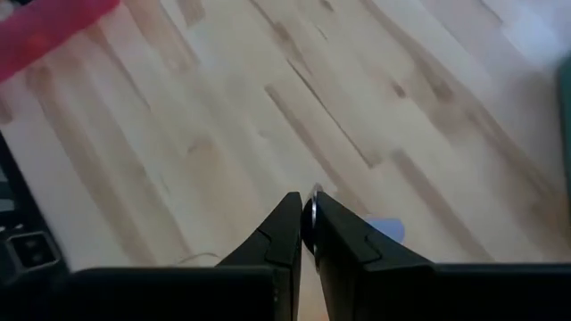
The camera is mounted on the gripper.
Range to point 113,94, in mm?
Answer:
379
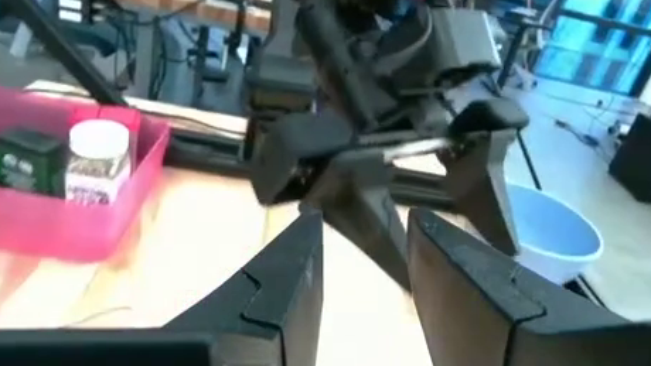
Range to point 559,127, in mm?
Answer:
4092
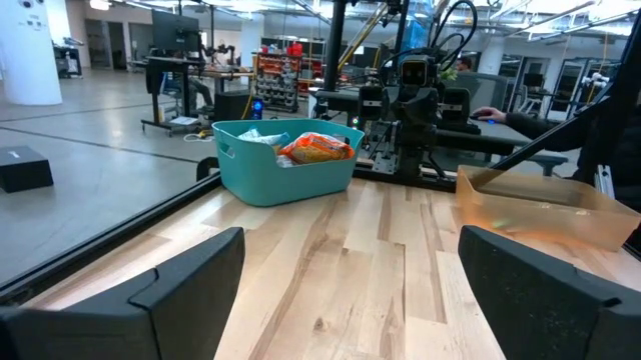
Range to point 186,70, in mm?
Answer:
4099
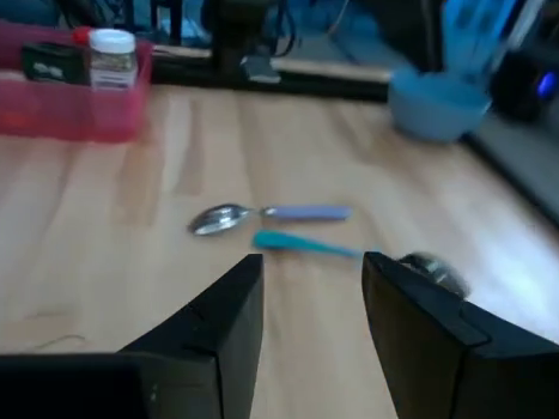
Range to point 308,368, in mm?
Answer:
269
